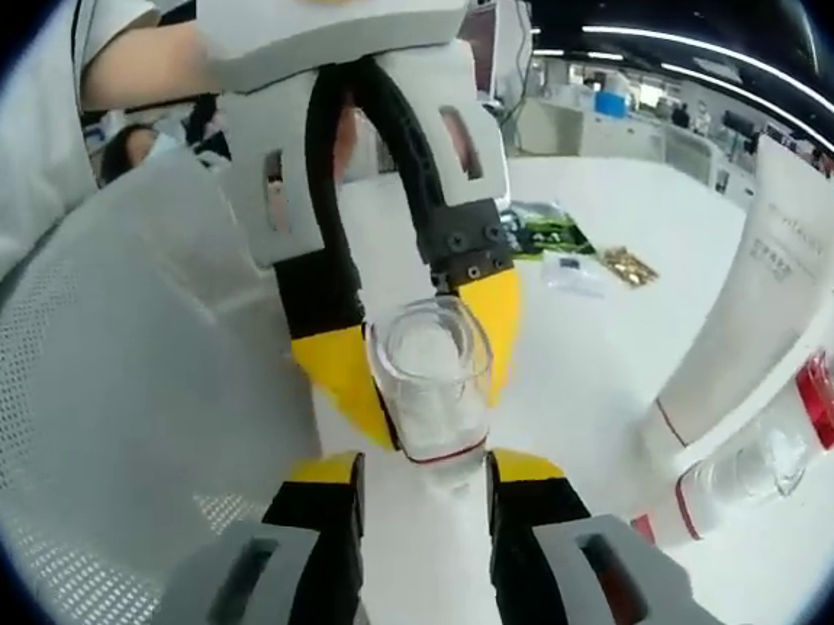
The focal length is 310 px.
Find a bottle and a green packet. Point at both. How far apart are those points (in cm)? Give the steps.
Bottle: pixel (428, 353), depth: about 7.3 cm
Green packet: pixel (538, 226), depth: about 35.7 cm
Difference across the image: about 18.8 cm
Depth difference = 35.7 - 7.3 = 28.4 cm
Distance = sqrt(difference across the image^2 + depth difference^2) = sqrt(18.8^2 + 28.4^2) = 34.1 cm
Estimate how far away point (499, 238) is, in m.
0.09
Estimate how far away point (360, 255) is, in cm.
33.5
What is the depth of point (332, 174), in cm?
8.5
